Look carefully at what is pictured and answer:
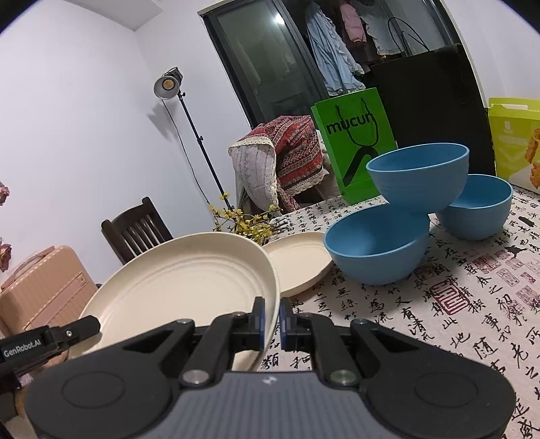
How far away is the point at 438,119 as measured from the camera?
43.8 cm

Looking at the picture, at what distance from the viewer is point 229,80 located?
1.701 meters

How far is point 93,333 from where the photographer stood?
176 millimetres

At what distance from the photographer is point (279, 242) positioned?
20.56 inches

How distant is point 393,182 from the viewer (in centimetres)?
26.1

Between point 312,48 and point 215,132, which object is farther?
point 312,48

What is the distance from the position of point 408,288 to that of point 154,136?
1.805 m

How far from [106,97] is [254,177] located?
1.071 meters

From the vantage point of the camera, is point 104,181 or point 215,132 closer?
point 104,181

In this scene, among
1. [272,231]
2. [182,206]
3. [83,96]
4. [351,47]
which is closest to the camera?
[272,231]

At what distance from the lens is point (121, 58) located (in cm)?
122.6

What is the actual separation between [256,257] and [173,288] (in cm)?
8.7

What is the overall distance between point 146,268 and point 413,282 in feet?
1.053

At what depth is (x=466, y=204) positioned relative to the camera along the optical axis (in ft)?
1.129

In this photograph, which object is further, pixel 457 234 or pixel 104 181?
pixel 104 181

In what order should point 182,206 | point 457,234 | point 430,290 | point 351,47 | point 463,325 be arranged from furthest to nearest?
point 351,47, point 182,206, point 457,234, point 430,290, point 463,325

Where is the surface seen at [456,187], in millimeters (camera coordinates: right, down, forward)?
(221, -67, 234)

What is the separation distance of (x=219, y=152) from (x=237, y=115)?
1.143ft

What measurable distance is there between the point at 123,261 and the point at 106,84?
44.36 inches

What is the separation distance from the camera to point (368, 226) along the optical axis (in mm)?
380

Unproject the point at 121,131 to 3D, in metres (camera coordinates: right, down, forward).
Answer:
(-0.882, -0.663, 1.179)

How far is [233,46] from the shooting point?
1635 millimetres

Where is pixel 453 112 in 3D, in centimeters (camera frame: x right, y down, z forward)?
(41.9, -30.2, 40.3)
